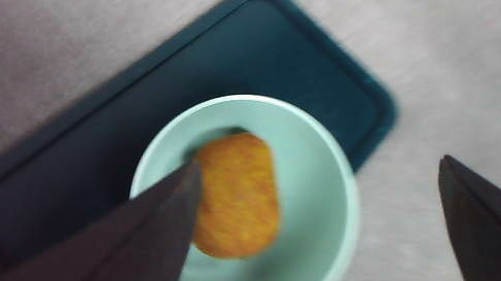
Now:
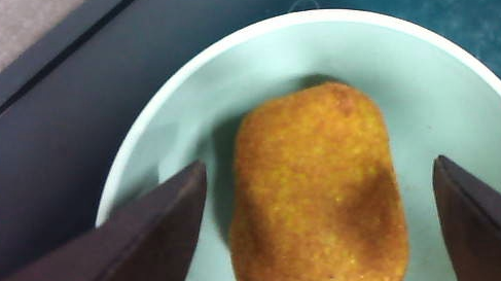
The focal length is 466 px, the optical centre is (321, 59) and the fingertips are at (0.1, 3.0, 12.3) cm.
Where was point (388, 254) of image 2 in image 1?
[268, 214]
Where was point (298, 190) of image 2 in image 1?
[227, 180]
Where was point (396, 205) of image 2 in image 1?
[274, 191]
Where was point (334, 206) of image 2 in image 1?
[244, 189]
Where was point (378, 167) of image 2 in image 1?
[267, 173]
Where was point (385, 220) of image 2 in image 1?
[268, 197]
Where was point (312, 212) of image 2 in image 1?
[232, 191]
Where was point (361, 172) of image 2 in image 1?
[258, 174]
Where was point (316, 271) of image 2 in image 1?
[232, 219]
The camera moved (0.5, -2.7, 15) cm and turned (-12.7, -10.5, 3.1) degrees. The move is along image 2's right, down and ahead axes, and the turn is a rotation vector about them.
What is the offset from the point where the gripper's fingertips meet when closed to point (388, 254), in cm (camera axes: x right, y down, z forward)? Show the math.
In image 1: (268, 214)
Lens distortion: small
Without the rotation = (268, 214) rotated by (12.7, 10.5, -3.1) degrees = (360, 105)
Disparity in y = 105 - 254 = -149 px
Pixels from centre = 105 - 59 = 46 px
Depth = (focal length × move down - pixels from centre × move ahead) / disparity = (466 × (-2.7) - 46 × 15) / (-149) = (-1258.2 - 690) / (-149) = -1948.2 / (-149) = 13.1 cm
Right of the camera = (x - centre x) × depth / focal length = (388 - 321) × 13.1 / 466 = 1.9 cm
Down from the camera = (y - centre y) × depth / focal length = (254 - 59) × 13.1 / 466 = 5.5 cm
Offset = (right, down, depth) - fingertips = (1.9, 5.5, 13.1) - (0.1, 3.0, 12.3) = (1.8, 2.5, 0.8) cm
Would the fingertips close on that exact spot? no
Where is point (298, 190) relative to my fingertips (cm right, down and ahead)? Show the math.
In image 1: (227, 180)
Lens distortion: small
Without the rotation = (227, 180) rotated by (12.7, 10.5, -3.1) degrees = (319, 75)
Disparity in y = 75 - 190 = -115 px
Pixels from centre = 75 - 59 = 16 px
Depth = (focal length × move down - pixels from centre × move ahead) / disparity = (466 × (-2.7) - 16 × 15) / (-115) = (-1258.2 - 240) / (-115) = -1498.2 / (-115) = 13.0 cm
Right of the camera = (x - centre x) × depth / focal length = (298 - 321) × 13.0 / 466 = -0.6 cm
Down from the camera = (y - centre y) × depth / focal length = (190 - 59) × 13.0 / 466 = 3.7 cm
Offset = (right, down, depth) - fingertips = (-0.6, 3.7, 13.0) - (0.1, 3.0, 12.3) = (-0.7, 0.7, 0.7) cm
Would the fingertips close on that exact spot? yes
